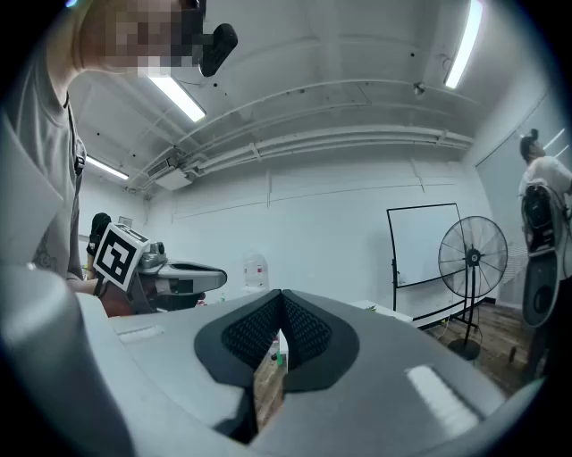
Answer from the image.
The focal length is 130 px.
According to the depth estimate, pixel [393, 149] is 5.6ft from the camera.
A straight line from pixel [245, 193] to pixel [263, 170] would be 1.7ft long.
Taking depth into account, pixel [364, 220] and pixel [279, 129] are 6.7ft apart.
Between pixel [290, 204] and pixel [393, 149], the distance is 6.5ft.
